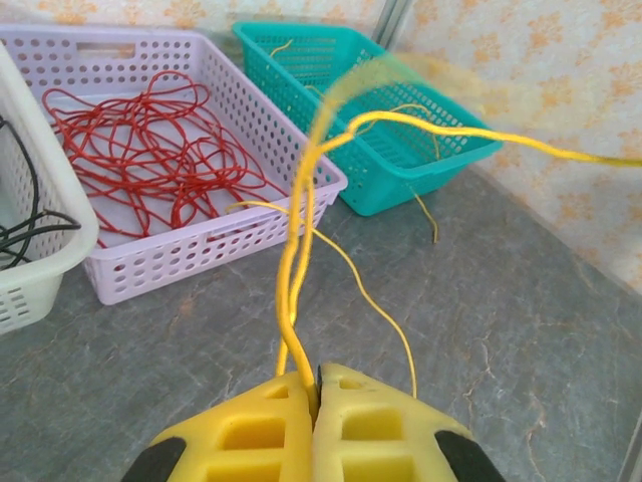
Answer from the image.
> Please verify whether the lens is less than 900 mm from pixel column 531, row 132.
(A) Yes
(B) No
(A) Yes
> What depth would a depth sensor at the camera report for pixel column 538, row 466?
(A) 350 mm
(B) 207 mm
(A) 350 mm
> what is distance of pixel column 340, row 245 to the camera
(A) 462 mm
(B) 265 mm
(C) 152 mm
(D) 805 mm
(A) 462 mm
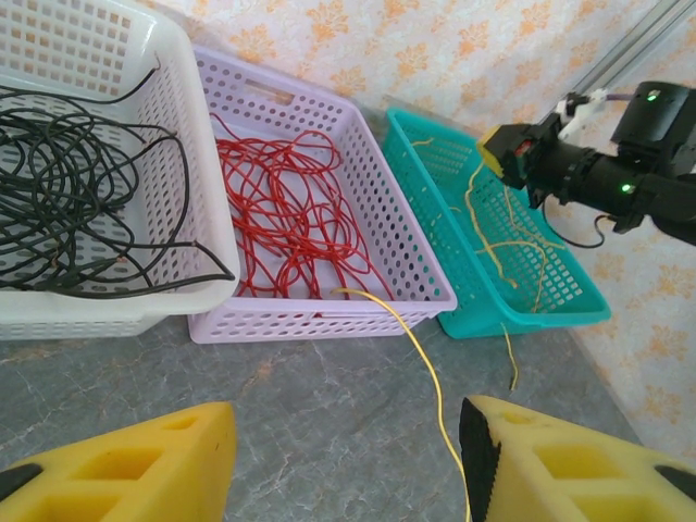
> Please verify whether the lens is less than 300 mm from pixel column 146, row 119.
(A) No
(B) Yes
(A) No
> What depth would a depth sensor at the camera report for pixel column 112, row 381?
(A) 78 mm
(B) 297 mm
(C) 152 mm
(B) 297 mm
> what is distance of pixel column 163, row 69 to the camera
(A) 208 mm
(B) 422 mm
(B) 422 mm
